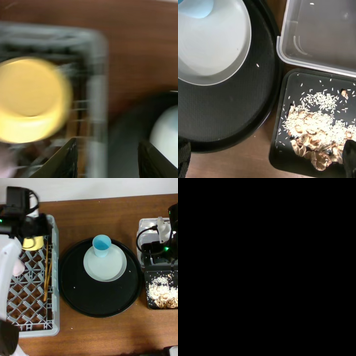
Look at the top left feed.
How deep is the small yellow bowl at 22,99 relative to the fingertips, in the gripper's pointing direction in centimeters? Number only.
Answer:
9.6
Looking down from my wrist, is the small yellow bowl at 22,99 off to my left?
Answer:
Yes
